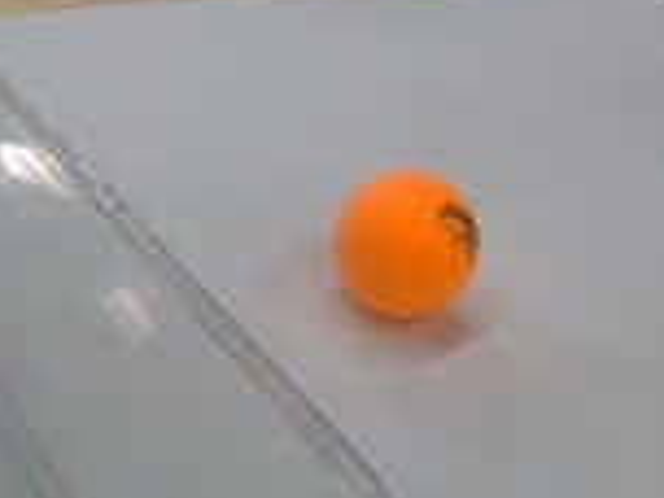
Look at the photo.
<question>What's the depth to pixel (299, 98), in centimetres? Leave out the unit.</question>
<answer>39.3</answer>
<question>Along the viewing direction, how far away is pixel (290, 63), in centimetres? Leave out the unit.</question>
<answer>42.3</answer>
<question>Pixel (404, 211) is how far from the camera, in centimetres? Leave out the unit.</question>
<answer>24.8</answer>
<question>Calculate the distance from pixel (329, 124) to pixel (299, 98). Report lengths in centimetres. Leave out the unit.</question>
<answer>2.6</answer>
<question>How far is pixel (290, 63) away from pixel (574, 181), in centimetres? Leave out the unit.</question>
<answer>13.9</answer>
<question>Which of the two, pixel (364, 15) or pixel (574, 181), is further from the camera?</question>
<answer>pixel (364, 15)</answer>
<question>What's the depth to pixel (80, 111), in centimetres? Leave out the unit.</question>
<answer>35.4</answer>
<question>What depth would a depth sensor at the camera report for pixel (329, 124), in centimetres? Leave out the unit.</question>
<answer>37.5</answer>
